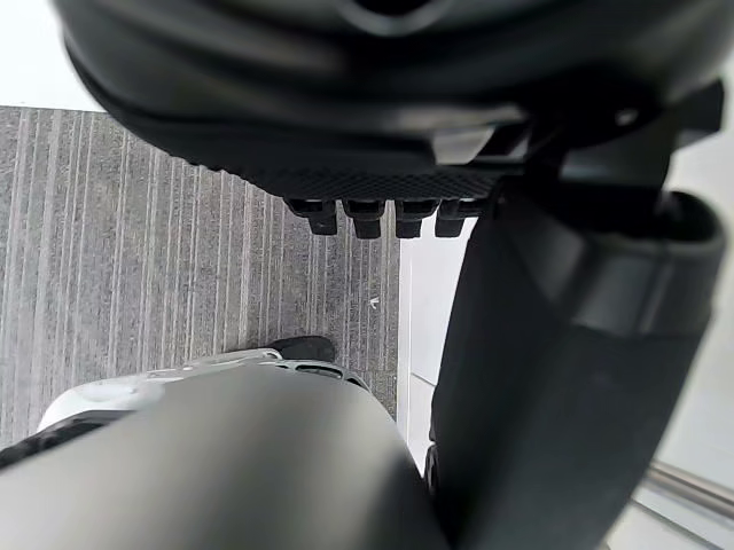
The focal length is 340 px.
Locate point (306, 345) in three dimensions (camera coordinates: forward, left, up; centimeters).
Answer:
(58.6, 13.0, -9.2)

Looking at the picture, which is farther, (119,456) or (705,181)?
(705,181)

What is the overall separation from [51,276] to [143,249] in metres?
0.144

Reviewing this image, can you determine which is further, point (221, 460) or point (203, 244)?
point (203, 244)

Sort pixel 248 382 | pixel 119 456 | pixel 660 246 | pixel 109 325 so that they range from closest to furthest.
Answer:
pixel 660 246, pixel 119 456, pixel 248 382, pixel 109 325

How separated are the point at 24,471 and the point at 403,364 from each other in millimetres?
531

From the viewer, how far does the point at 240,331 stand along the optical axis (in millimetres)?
586

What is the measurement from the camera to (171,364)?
0.568 m

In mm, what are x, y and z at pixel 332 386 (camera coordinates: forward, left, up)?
(106, 16, -29)

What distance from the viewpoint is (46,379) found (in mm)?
534

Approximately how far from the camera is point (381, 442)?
0.079 metres

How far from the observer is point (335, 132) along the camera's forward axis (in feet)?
0.163

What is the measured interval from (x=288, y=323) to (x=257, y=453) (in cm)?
54.5

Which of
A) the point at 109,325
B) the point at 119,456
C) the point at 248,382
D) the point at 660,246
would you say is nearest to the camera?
the point at 660,246

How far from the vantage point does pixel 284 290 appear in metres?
0.600

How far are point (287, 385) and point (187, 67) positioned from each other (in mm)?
76

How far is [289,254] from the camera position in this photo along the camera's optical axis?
603mm

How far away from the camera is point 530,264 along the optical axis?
0.043 meters

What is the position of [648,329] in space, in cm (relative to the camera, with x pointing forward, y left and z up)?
(3.8, -2.9, -0.4)

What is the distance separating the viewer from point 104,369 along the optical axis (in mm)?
551

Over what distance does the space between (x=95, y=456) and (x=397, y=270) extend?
0.577 meters

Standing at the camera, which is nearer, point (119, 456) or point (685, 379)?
point (685, 379)

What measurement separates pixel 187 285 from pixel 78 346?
188 mm
